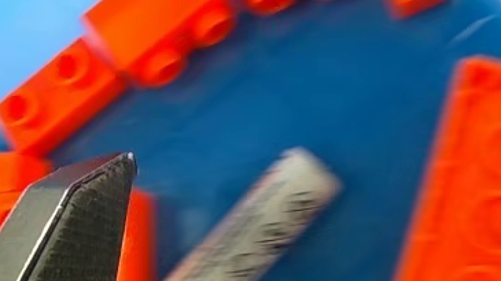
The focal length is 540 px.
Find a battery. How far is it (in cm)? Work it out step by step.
Position in the image: (297, 185)
Endpoints: (217, 225), (265, 270)
Span in pixels = √((265 − 217)² + (270 − 225)²) = 66 px
Real span ≈ 1.5 cm
Depth = focal length × real span ÷ span in pixels = 540 × 1.5 ÷ 66 = 12.3 cm
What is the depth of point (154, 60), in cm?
13.9
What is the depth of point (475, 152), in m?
0.115
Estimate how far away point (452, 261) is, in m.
0.110
